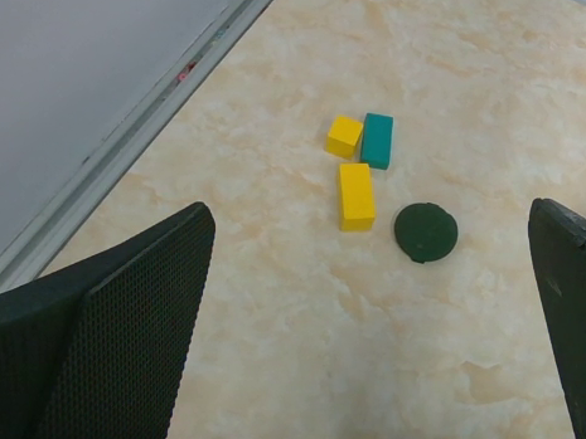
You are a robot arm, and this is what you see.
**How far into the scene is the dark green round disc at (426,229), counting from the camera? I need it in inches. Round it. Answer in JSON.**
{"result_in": 18}

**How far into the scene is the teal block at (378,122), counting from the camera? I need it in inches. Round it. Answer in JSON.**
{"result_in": 19}

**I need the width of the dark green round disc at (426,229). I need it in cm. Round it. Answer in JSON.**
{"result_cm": 5}

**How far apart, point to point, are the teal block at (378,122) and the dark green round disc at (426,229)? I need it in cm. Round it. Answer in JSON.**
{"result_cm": 11}

